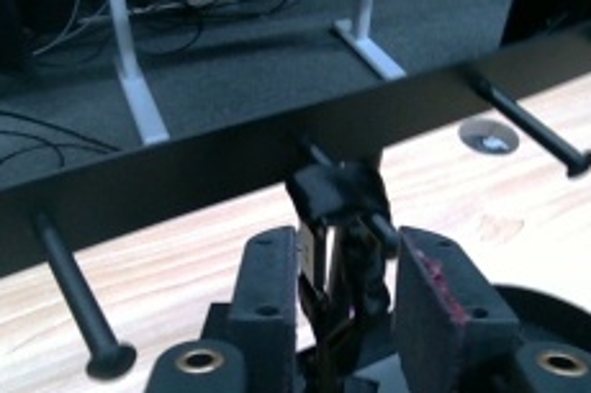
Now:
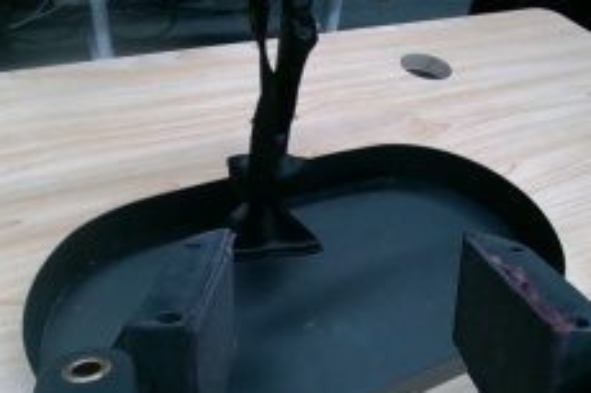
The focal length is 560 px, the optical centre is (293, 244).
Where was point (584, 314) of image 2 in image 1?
on the gripper
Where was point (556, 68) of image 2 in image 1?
out of view
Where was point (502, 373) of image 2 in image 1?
on the gripper
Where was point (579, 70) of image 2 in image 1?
out of view
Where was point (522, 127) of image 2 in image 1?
out of view
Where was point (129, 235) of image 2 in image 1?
out of view
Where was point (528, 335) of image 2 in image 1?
on the gripper
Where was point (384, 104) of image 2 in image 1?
[445, 197]
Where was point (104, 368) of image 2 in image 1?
on the gripper
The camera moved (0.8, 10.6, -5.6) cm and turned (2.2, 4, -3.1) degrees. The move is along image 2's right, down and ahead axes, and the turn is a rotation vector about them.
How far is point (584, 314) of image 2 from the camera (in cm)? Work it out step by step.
In image 1: it moves with the camera, so can't triangulate
Depth by eye: about 7.5 cm
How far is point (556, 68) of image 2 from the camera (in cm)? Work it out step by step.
In image 1: out of view, so can't triangulate
Depth by eye: about 55.9 cm
